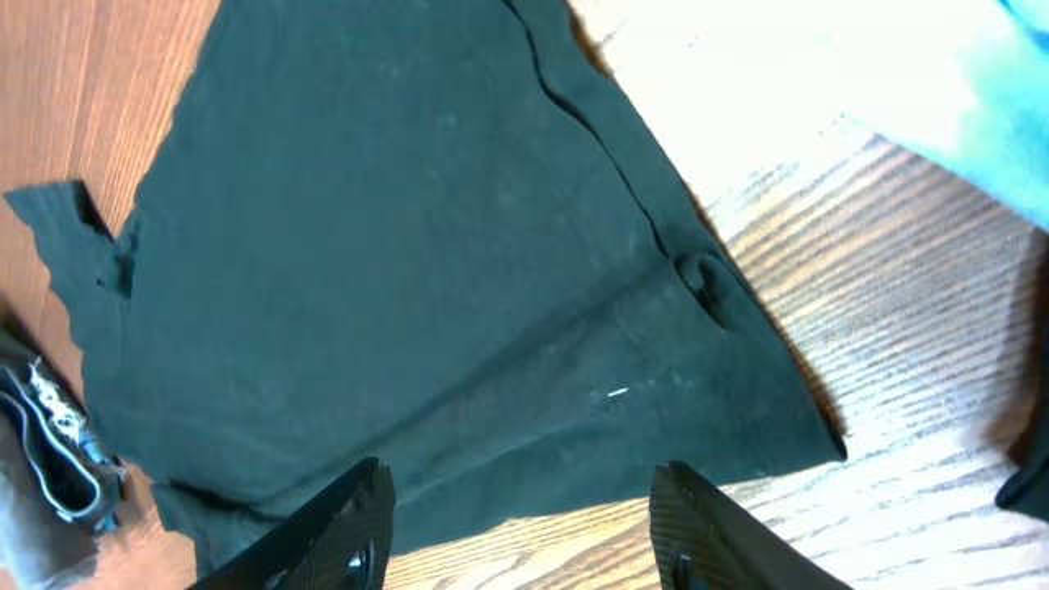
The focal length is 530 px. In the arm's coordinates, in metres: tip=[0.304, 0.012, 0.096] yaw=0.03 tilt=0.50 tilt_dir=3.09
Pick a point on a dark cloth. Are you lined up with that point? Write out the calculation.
Dark cloth: pixel (413, 281)
Going straight down, the gripper lands at: (669, 295)
Error right in the image ≈ -0.114 m
Error up in the image ≈ -0.018 m, after correcting for the viewing angle (in raw pixels, the point is above the landing spot)
Image right, in the arm's axes = (cos(yaw), sin(yaw)) = (cos(0.03), sin(0.03)) = (1.000, 0.030)
Image up, in the arm's axes = (-sin(yaw), cos(yaw)) = (-0.030, 1.000)
Move = error right * image right + error up * image up = -0.114 * (1.000, 0.030) + (-0.018) * (-0.030, 1.000) = (-0.113, -0.021) m
Target = tip + move = (0.304, 0.012) + (-0.113, -0.021) = (0.191, -0.009) m
Distance to move = sqrt((-0.113)^2 + (-0.021)^2) = 0.115 m
Lined up (within 0.02 m)? 0.115 >= 0.02, so no
